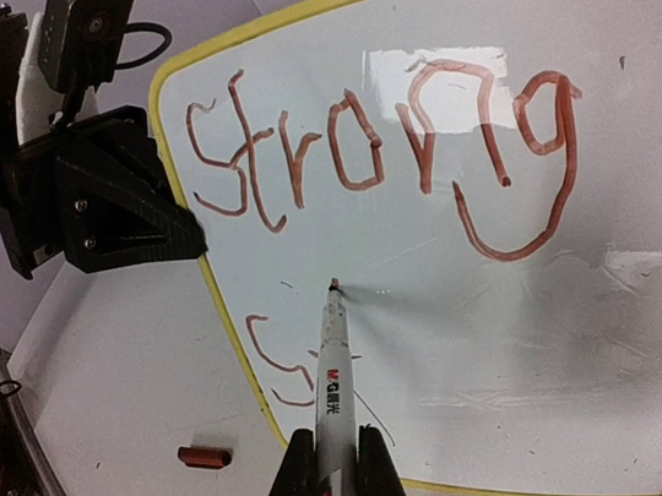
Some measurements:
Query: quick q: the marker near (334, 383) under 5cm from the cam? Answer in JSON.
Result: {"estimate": false}
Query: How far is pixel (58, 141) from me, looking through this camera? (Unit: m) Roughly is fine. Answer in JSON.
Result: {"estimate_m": 0.16}
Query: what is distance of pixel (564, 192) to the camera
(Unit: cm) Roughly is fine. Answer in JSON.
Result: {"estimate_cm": 10}
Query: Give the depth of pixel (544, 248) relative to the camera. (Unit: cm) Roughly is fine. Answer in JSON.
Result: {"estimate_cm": 11}
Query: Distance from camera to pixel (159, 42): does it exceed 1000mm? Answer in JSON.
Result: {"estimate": false}
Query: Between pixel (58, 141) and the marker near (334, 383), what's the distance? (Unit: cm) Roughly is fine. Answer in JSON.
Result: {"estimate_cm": 16}
